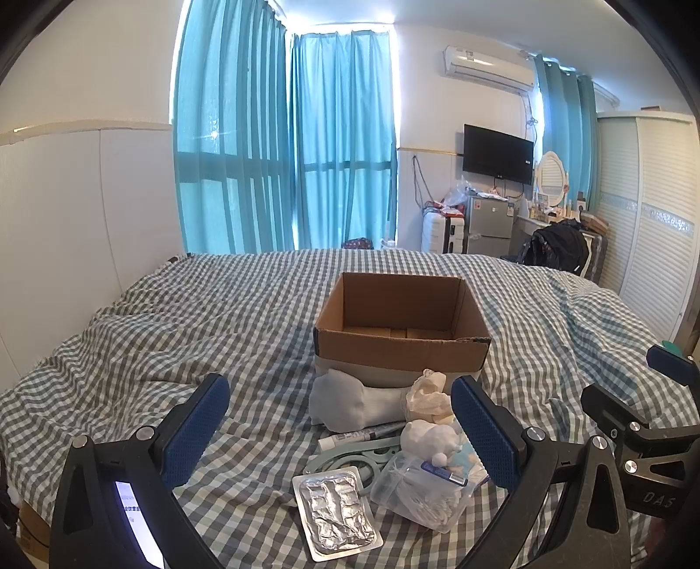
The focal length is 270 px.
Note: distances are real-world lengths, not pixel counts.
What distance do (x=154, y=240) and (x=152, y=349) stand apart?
463 millimetres

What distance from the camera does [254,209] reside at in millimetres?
1526

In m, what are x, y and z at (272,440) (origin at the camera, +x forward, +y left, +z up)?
(0.300, 0.084, -0.177)

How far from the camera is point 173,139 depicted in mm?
742

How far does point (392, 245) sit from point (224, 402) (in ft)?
5.99

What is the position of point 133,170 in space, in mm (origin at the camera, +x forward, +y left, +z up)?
(545, 601, 376)

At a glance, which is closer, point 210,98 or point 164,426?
point 164,426

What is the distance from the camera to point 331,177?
2276 mm

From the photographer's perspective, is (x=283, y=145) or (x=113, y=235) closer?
(x=113, y=235)

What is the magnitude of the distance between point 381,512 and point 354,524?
0.03 meters

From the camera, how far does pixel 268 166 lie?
1669mm

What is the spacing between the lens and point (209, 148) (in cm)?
99.3

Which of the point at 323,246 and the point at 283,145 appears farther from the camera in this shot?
the point at 323,246

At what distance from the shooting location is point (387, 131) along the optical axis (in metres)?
2.03

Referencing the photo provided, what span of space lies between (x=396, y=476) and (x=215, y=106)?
1.45m

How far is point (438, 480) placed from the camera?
0.19 metres

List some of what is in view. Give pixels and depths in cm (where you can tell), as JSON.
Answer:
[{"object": "white plush toy", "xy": [427, 438], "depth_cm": 23.5}, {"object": "white padded wall", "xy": [88, 210]}, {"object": "crumpled cream cloth", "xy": [427, 396], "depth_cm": 27.4}, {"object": "pen", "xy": [359, 434], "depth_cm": 28.5}, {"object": "foil blister pack", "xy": [335, 506], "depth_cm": 20.5}]

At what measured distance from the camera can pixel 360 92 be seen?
1.90 metres
